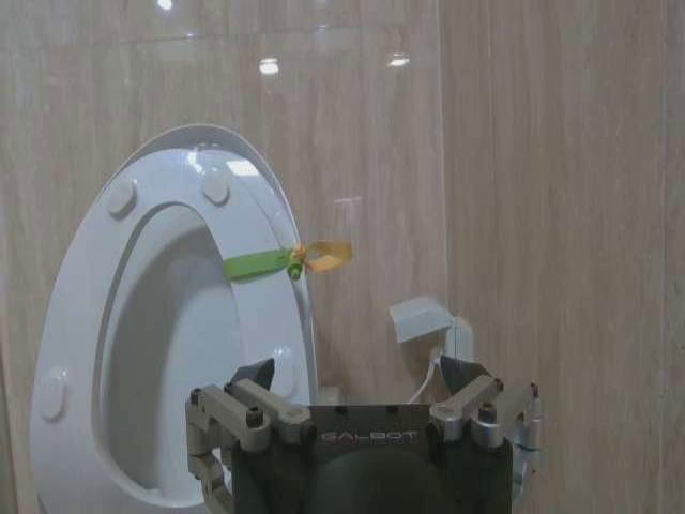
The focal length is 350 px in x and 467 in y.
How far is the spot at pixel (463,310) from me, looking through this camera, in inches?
Around 28.1 in.

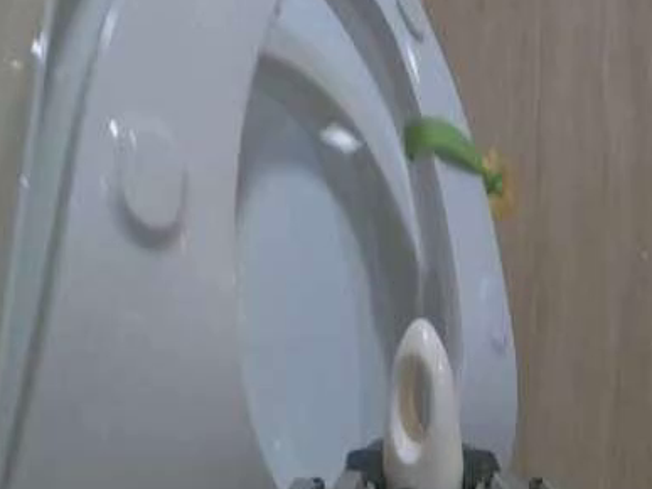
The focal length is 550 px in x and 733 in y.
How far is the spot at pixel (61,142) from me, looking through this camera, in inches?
Around 10.1 in.

